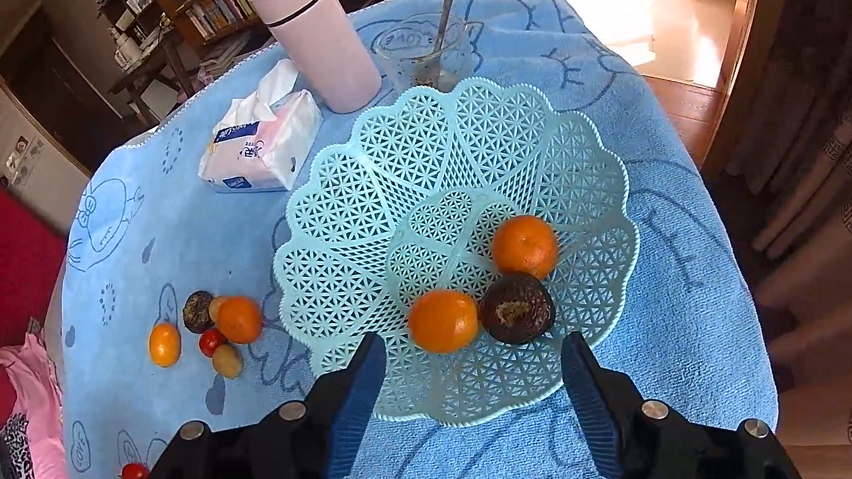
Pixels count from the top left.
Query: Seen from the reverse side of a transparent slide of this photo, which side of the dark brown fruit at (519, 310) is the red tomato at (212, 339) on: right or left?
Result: right
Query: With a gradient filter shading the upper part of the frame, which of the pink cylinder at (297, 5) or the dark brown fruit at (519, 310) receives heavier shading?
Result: the pink cylinder
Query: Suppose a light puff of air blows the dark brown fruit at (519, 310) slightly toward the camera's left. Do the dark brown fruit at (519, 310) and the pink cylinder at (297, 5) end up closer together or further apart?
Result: closer together
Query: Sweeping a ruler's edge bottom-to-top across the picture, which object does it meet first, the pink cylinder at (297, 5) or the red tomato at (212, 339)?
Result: the red tomato
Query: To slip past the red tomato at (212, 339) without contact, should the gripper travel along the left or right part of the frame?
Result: right
